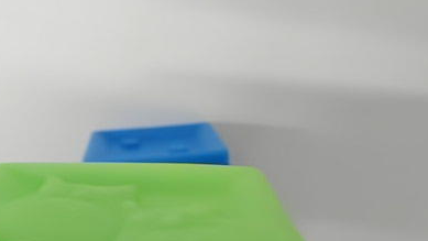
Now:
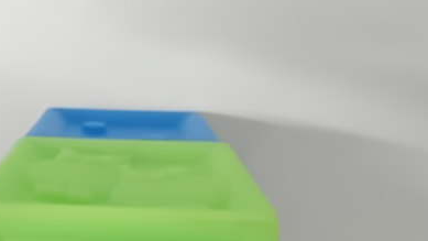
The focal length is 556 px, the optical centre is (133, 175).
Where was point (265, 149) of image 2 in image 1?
[263, 145]
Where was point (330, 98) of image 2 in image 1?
[309, 101]
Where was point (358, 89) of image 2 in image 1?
[329, 92]
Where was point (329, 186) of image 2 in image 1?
[317, 168]
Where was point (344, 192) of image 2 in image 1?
[329, 171]
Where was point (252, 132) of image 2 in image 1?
[251, 133]
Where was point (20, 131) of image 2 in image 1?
[73, 152]
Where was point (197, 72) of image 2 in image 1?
[204, 92]
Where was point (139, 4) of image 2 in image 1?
[154, 47]
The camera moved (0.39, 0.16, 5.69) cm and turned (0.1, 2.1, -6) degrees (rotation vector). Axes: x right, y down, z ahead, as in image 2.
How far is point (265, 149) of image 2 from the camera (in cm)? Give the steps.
Same point in image 1: (263, 145)
Lens distortion: small
With the camera's turn undone = (263, 145) rotated by (-0.1, -2.1, 6) degrees = (244, 159)
Parallax in x = 244 - 265 = -21 px
Pixels from centre = 244 - 133 = 111 px
Depth = (focal length * move right - pixels from centre * move ahead) / parallax = (556 * 0.39 - 111 * 5.69) / (-21) = (216.84 - 631.59) / (-21) = -414.75 / (-21) = 19.8 cm
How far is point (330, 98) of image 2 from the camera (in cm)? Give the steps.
Same point in image 1: (309, 101)
Lens distortion: small
With the camera's turn undone = (309, 101) rotated by (-0.1, -2.1, 6) degrees = (293, 120)
Parallax in x = 293 - 330 = -37 px
Pixels from centre = 293 - 133 = 160 px
Depth = (focal length * move right - pixels from centre * move ahead) / parallax = (556 * 0.39 - 160 * 5.69) / (-37) = (216.84 - 910.4) / (-37) = -693.56 / (-37) = 18.7 cm
